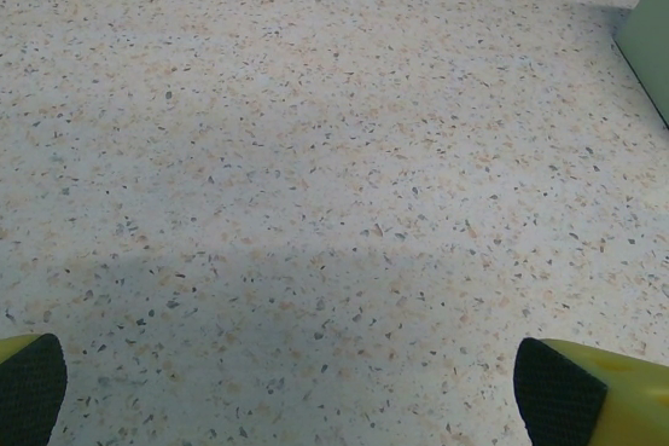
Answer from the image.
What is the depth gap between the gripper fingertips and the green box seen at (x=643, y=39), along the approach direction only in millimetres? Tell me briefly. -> Estimated 217 millimeters.
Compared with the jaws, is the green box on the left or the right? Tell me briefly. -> It's right for the green box.
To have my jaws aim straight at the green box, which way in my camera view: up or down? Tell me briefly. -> Needs to go up.
